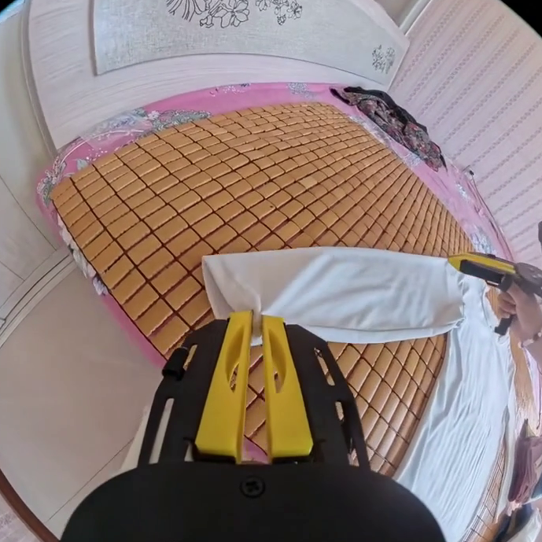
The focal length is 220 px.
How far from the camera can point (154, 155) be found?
329 millimetres

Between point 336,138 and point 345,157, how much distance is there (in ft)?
0.324

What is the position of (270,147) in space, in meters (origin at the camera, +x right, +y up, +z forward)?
(0.001, 0.252, 0.421)

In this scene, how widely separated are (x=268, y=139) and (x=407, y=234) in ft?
1.190

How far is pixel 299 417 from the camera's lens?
61 millimetres

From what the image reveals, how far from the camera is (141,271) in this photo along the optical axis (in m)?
0.237

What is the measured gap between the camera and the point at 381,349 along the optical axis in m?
0.281

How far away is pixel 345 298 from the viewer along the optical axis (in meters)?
0.294

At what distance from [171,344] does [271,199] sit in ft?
0.854

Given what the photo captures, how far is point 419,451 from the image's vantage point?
22.0cm

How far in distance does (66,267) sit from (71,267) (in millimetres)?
25

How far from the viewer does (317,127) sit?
0.556 metres

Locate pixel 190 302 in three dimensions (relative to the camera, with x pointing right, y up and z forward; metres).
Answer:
(-0.090, -0.033, 0.238)

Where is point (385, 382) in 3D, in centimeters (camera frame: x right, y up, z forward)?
(16.3, -14.8, 26.0)

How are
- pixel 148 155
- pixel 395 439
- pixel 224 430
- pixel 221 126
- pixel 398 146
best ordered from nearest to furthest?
pixel 224 430 → pixel 395 439 → pixel 148 155 → pixel 221 126 → pixel 398 146

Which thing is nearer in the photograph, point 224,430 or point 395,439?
point 224,430

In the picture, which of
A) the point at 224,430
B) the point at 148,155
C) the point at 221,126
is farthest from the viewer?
the point at 221,126

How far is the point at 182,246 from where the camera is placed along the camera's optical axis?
266mm

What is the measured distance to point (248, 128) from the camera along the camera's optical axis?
1.452 feet

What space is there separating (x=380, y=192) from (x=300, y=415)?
554 millimetres

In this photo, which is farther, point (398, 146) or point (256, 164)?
point (398, 146)

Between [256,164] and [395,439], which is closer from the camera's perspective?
[395,439]

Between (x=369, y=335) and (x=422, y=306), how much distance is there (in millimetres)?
156
